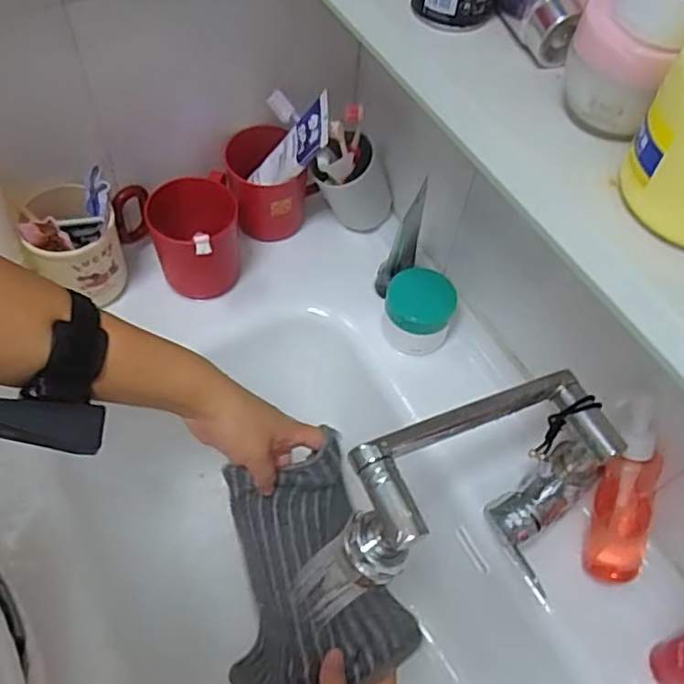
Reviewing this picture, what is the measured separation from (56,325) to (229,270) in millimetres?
254

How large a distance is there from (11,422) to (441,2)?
381mm

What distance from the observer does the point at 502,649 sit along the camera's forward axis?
0.589 meters

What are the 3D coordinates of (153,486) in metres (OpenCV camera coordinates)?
(-0.191, 0.146, 0.642)

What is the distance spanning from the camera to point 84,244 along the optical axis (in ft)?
1.884

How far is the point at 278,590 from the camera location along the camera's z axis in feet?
1.691

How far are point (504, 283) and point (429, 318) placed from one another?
9.9cm

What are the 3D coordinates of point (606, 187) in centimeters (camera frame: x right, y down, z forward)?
(13.9, -8.1, 33.4)

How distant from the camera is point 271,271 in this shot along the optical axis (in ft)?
2.352

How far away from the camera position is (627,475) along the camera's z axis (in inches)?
19.39

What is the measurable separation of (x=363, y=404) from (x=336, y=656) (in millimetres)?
245

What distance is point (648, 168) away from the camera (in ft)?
0.977

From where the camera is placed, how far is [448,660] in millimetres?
600

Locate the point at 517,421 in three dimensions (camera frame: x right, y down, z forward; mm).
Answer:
(165, 75, 599)

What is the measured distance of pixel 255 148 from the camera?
676 mm

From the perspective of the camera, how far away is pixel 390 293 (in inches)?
24.79

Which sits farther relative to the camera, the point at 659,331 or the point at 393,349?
the point at 393,349

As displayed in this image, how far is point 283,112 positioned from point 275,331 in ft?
0.732

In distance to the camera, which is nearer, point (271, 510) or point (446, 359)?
point (271, 510)

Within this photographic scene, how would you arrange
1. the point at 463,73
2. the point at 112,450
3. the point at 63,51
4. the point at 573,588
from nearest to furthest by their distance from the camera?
the point at 463,73
the point at 63,51
the point at 573,588
the point at 112,450

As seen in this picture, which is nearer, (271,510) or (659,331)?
(659,331)

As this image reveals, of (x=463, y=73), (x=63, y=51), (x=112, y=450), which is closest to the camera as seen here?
(x=463, y=73)

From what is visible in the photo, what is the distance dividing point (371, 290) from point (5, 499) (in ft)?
1.336
